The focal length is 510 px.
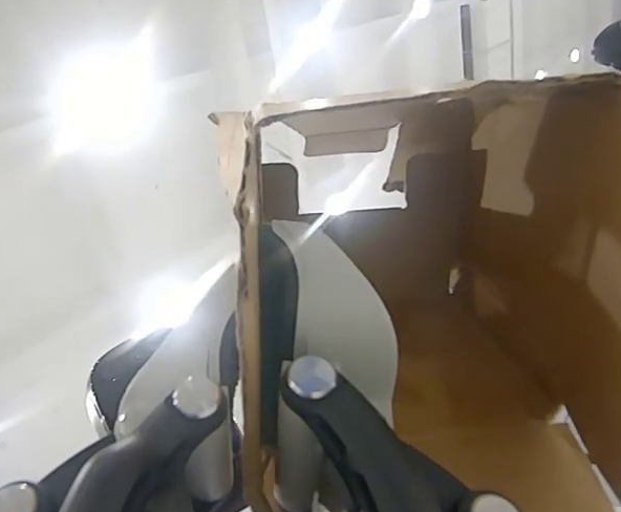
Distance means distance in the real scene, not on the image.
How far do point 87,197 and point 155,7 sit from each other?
1.610 meters

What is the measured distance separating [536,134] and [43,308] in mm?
4015

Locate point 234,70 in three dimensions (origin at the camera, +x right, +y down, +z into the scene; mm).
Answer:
(-585, -1635, 4333)

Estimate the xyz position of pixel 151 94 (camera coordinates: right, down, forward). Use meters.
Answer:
(-1.201, -1.315, 3.912)

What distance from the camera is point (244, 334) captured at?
0.098m

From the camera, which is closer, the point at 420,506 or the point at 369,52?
the point at 420,506

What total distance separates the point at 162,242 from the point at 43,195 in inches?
40.54

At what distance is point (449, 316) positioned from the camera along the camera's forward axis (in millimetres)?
195

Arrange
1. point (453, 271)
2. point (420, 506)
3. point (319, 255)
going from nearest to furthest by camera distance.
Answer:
point (420, 506)
point (319, 255)
point (453, 271)

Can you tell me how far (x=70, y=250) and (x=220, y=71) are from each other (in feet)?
6.459

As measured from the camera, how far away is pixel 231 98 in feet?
14.258

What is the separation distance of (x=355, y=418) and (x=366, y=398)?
0.042 feet

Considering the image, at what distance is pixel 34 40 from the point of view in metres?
3.318

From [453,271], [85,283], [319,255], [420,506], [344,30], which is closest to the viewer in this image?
[420,506]

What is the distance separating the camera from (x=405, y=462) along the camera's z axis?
7.7cm

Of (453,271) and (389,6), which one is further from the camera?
(389,6)

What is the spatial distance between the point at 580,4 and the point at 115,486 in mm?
8710

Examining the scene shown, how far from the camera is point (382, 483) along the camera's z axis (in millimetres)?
72

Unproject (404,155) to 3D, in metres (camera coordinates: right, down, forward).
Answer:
(0.035, -0.036, 0.182)

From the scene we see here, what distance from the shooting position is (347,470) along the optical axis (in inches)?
2.97

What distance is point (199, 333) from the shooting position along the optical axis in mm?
99

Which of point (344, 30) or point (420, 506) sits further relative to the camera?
point (344, 30)

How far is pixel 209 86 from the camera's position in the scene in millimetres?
4216
